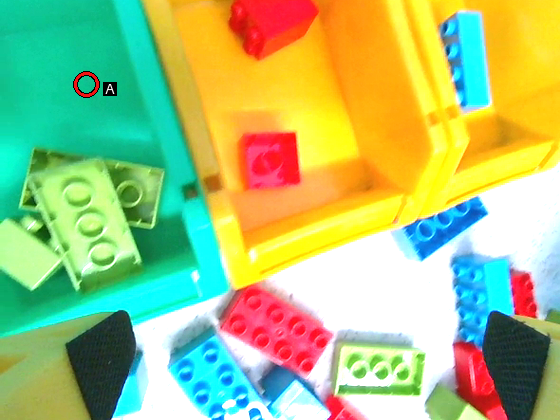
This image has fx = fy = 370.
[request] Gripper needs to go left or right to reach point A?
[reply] left
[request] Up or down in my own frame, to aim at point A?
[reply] up
